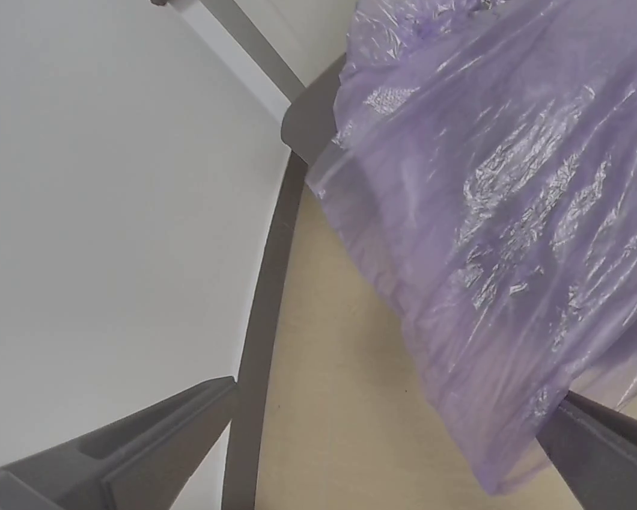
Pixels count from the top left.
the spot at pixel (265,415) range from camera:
27.8 in
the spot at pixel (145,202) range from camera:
23.9 in
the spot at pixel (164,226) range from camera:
25.0 in
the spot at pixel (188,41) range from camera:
27.9 in
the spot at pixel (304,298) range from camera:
31.6 in
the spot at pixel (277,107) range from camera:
13.6 in
